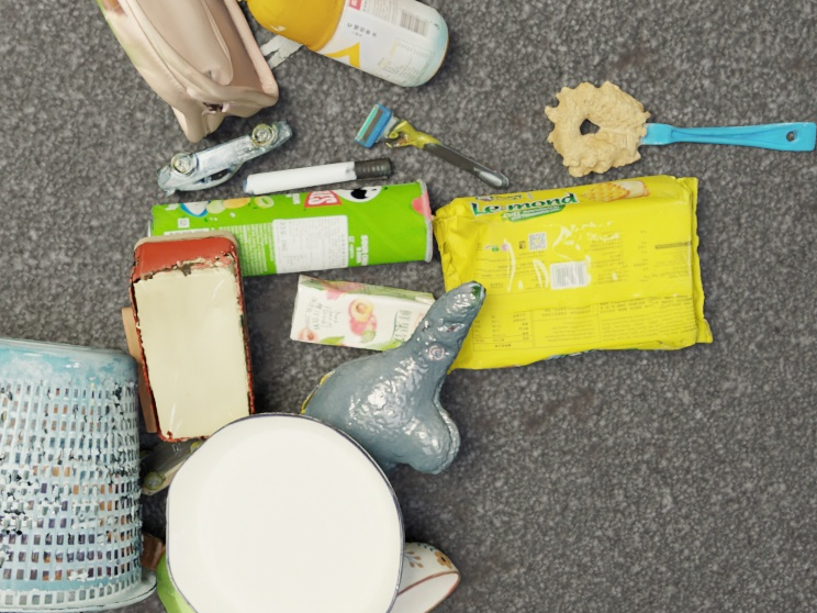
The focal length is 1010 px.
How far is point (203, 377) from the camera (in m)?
0.888
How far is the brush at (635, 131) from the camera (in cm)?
89.3
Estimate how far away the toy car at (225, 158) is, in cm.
84.9
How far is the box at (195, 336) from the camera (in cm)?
81.9
